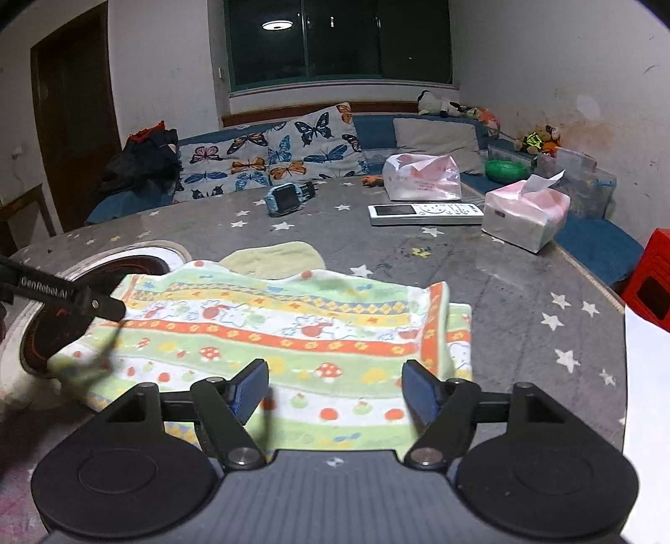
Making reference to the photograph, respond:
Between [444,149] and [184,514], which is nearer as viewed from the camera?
[184,514]

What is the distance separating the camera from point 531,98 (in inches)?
60.23

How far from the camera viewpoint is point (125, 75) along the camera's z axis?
1.446 m

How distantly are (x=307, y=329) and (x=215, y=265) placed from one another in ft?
0.414

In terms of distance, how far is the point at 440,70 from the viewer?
2.362m

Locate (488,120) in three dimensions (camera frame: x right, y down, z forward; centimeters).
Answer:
(117.4, -130.1, 193.4)

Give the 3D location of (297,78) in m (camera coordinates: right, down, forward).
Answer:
(-0.340, -1.885, 2.312)

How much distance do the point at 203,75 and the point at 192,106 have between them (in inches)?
9.16

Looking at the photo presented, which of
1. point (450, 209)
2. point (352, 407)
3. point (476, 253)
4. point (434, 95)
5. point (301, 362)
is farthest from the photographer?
point (434, 95)

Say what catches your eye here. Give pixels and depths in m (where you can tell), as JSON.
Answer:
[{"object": "red stool", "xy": [648, 280]}, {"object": "plain pale yellow-green cloth", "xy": [274, 253], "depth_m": 0.320}, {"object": "round black induction cooktop", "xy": [45, 330]}, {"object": "tissue box", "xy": [525, 215], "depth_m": 0.317}, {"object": "blue watch", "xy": [289, 198], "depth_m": 0.452}, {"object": "white remote", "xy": [425, 213], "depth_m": 0.394}]

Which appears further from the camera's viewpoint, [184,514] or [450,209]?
[450,209]

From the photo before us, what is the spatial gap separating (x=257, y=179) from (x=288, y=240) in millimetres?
1491

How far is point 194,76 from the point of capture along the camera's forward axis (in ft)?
5.274

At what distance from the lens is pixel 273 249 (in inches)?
12.78

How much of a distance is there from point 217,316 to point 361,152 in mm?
1871

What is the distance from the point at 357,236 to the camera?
377 millimetres

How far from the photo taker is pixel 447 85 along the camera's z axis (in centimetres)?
238.0

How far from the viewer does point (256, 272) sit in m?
0.296
